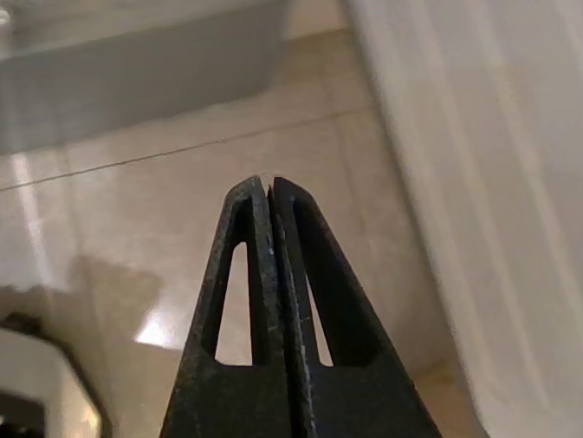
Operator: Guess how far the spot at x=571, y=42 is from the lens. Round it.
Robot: It's roughly 21 centimeters from the lens.
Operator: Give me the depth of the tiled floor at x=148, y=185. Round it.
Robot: The depth is 120 centimeters.
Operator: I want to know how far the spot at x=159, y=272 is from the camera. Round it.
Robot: Somewhere near 119 centimeters.
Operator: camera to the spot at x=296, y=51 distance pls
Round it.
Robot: Roughly 125 centimeters.
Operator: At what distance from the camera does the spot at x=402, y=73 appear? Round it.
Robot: I'd say 36 centimeters.
